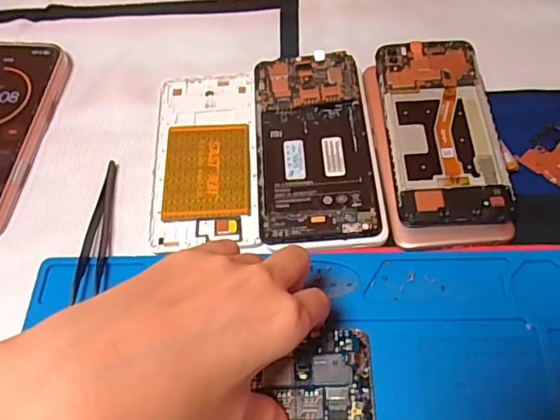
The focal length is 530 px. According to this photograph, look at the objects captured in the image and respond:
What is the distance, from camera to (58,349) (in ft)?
0.56

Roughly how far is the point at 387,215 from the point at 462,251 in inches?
1.97

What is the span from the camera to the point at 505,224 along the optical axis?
31.9 centimetres

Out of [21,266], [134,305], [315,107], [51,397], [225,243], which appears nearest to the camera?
[51,397]

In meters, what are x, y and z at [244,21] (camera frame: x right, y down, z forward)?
(-0.028, -0.149, 0.422)

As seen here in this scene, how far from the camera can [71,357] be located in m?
0.17

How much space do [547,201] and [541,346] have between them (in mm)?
97

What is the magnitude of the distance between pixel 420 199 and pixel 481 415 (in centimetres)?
12.3

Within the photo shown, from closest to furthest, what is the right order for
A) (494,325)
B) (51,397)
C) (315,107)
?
(51,397), (494,325), (315,107)

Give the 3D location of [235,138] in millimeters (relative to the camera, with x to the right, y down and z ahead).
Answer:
(-31, -49, 366)

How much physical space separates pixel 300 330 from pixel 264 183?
0.458 ft

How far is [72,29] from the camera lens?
0.44m

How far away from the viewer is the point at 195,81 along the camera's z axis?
0.40 m

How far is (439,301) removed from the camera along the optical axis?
29.9cm

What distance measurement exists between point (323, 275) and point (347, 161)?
0.255 feet

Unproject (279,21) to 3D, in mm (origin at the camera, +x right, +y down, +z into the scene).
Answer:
(0, -149, 419)

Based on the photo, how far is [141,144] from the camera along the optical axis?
0.37m

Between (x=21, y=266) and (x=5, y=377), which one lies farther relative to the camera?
(x=21, y=266)

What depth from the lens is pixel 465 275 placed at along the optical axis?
0.30 meters

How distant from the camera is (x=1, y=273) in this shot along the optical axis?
0.33 meters

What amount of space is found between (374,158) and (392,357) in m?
0.13

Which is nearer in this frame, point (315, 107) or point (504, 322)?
point (504, 322)
